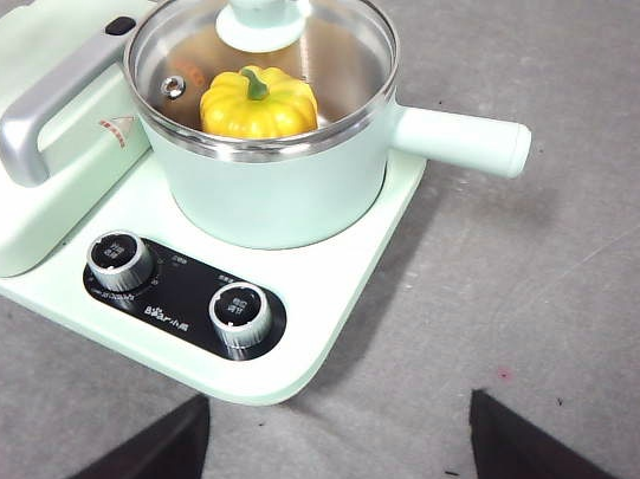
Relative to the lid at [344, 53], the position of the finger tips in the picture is lower.
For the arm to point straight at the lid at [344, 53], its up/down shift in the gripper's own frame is 85mm up.
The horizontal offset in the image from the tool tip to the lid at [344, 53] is 5mm right.
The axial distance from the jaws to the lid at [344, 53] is 275mm.
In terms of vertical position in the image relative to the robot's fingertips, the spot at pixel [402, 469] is further down.
